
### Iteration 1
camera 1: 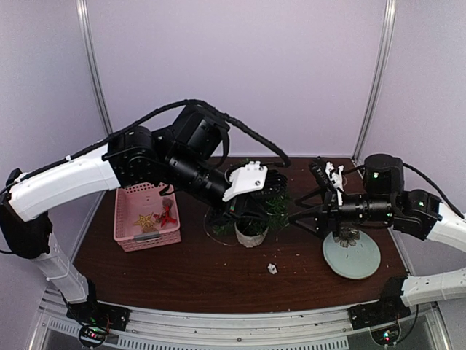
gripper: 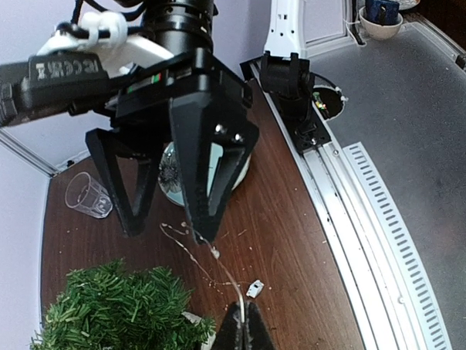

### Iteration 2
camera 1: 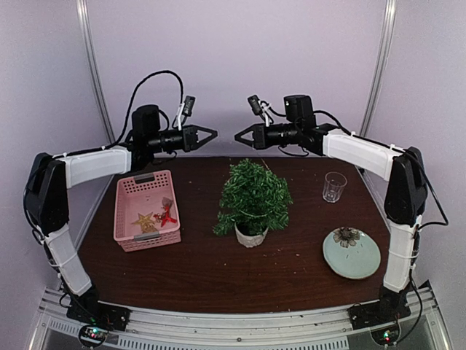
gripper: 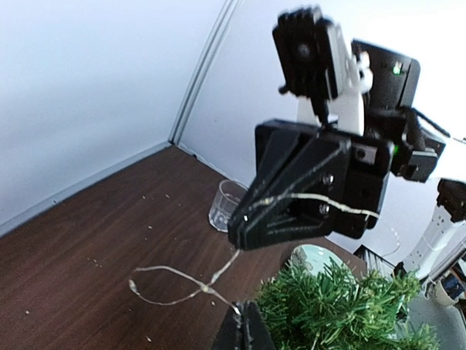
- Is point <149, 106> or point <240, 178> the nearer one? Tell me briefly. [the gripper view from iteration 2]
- The nearer to the camera, of point <149, 106> and point <240, 178>, is point <149, 106>.
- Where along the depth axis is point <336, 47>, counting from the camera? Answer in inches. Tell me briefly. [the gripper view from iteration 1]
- Looking through the camera, point <336, 47> is about 22.6 in away.
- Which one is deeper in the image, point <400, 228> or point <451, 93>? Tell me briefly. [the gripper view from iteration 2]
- Given point <451, 93> and point <400, 228>, the farther one from the lens is point <400, 228>.
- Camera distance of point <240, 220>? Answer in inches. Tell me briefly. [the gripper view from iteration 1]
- The distance from the camera to point <240, 220> is 17.5 in.
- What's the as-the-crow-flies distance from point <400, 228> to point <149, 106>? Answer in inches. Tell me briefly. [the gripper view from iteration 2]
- The direct distance between point <400, 228> and point <149, 106> works out to 32.2 in.
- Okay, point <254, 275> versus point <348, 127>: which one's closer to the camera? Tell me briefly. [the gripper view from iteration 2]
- Of point <254, 275> and point <348, 127>, the lower depth value goes to point <348, 127>.
